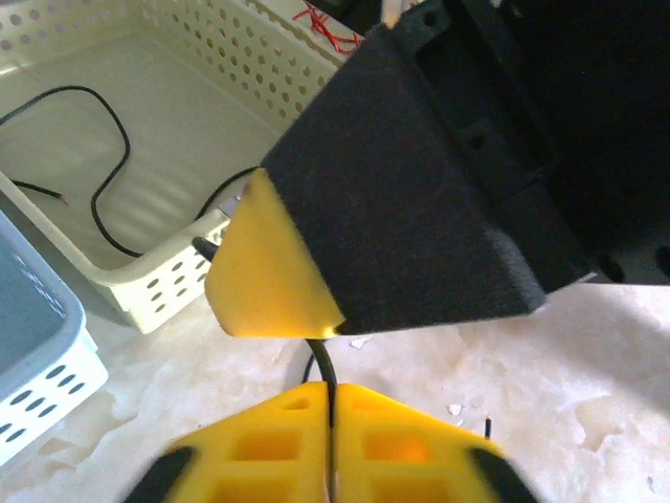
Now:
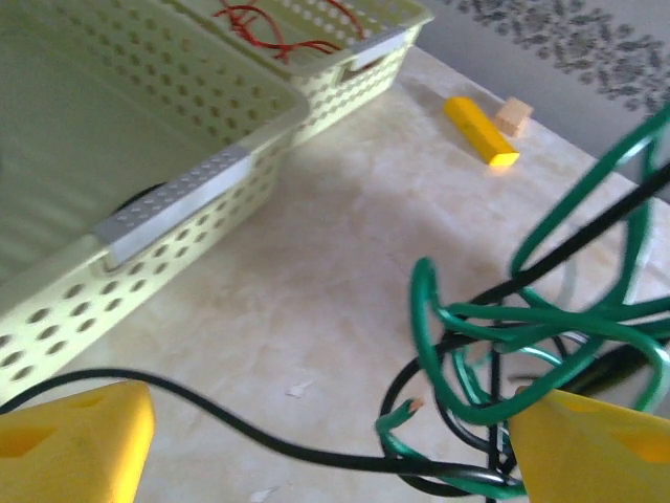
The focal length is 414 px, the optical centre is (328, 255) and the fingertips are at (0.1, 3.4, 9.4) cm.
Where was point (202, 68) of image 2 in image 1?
[279, 60]
